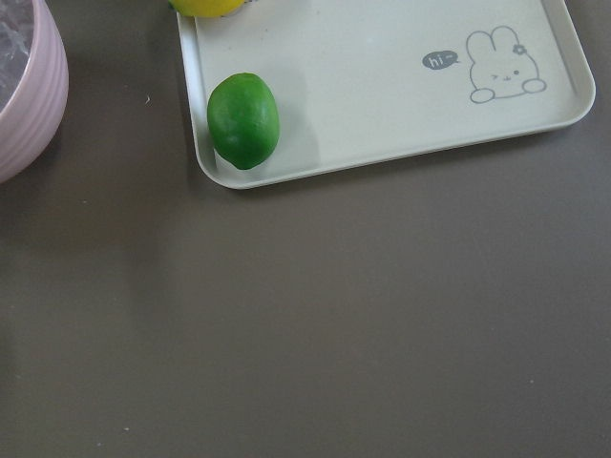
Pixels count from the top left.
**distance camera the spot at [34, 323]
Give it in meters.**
That's 0.333 meters.

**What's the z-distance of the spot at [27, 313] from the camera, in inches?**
13.2 inches from the camera.

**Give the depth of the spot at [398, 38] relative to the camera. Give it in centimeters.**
Its depth is about 36.6 centimeters.

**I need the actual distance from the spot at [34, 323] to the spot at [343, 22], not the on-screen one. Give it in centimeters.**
Best guess: 34.2 centimeters.

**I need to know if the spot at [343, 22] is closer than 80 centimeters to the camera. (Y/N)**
Y

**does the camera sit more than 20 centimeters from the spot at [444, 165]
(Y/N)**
Y

